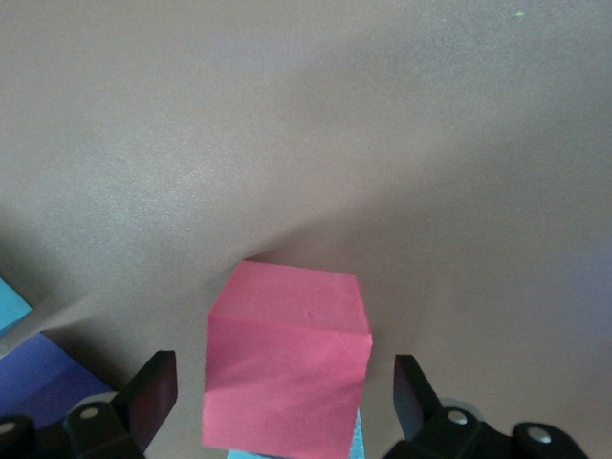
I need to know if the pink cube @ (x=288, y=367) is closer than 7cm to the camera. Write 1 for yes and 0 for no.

0

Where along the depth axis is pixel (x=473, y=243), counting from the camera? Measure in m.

0.182m.

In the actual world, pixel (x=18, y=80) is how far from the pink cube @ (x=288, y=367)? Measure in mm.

178mm.

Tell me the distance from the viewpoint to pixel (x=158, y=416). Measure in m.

0.134m.

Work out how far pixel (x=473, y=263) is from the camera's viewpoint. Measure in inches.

7.3in.

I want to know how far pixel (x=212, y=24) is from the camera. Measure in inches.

6.3in.

